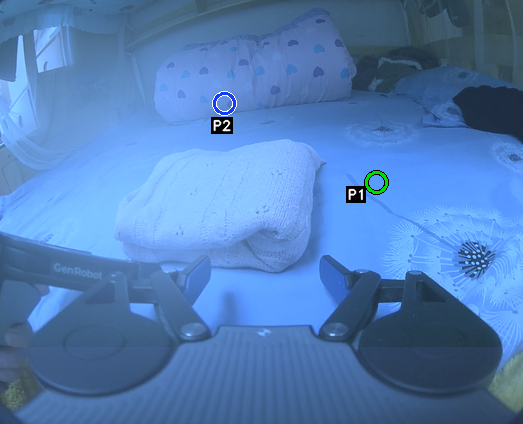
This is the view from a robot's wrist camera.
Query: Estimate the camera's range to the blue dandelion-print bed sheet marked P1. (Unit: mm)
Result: 285 mm
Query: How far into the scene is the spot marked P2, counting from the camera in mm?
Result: 930 mm
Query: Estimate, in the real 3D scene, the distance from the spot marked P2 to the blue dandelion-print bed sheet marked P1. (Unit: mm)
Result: 809 mm
